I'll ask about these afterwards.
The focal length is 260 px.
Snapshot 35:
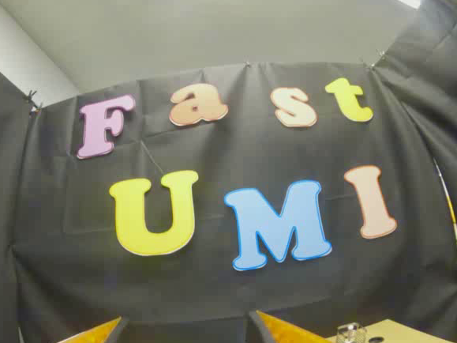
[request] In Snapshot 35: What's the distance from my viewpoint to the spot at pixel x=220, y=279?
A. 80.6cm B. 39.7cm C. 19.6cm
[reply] A.
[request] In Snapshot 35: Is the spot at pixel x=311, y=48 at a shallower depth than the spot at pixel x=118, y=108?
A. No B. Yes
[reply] A.
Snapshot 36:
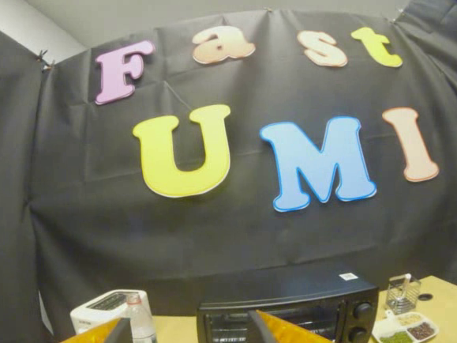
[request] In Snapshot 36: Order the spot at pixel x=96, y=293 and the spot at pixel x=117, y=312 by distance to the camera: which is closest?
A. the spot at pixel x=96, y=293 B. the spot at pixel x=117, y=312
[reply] B.
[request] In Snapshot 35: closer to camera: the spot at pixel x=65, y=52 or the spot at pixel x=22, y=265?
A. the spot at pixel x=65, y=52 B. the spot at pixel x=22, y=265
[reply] B.
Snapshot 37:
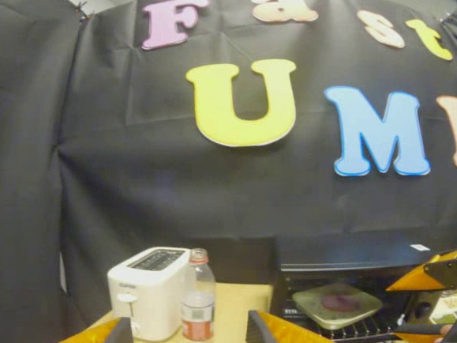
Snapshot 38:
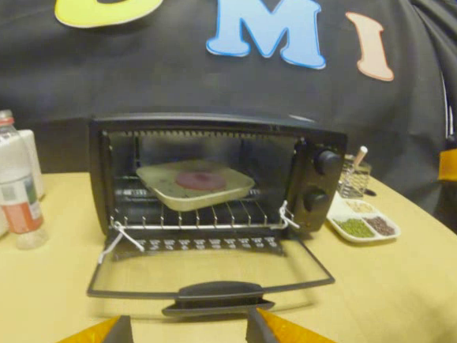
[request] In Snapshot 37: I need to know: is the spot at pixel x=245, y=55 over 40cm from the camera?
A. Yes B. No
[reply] A.
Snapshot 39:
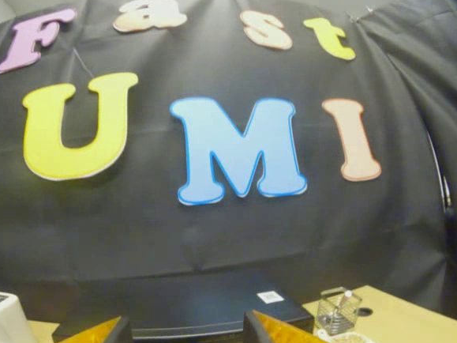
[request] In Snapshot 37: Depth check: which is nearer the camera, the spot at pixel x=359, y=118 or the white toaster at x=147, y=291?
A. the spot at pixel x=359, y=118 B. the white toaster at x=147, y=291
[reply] B.
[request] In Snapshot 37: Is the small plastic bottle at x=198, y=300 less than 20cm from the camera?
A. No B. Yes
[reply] A.
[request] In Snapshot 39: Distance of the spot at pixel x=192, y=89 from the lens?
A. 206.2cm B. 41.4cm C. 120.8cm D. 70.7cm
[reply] D.
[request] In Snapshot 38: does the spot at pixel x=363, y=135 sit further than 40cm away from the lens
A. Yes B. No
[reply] A.
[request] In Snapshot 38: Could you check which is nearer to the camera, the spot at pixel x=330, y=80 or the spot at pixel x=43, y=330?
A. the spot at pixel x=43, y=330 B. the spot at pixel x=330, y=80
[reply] A.
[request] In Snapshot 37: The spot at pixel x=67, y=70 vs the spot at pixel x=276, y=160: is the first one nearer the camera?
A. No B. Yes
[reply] A.
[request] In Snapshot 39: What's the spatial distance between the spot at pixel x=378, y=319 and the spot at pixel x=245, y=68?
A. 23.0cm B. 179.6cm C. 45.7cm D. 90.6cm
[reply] D.
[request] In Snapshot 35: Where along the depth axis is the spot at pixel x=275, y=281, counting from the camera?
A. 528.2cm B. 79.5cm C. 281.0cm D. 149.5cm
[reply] B.
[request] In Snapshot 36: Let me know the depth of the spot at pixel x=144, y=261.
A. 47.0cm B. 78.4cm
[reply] B.
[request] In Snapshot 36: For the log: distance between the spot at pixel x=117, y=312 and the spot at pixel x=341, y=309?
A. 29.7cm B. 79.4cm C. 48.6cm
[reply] C.
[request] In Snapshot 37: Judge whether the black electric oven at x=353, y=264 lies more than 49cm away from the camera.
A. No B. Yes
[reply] A.
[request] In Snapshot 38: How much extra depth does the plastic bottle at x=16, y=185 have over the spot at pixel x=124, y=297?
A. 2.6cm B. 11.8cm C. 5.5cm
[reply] C.
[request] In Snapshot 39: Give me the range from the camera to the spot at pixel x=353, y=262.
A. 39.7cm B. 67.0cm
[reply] B.
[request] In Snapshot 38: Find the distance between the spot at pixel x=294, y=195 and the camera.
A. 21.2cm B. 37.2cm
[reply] B.
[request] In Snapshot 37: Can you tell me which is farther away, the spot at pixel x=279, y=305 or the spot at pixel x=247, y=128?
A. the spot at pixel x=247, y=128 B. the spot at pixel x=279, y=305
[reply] A.
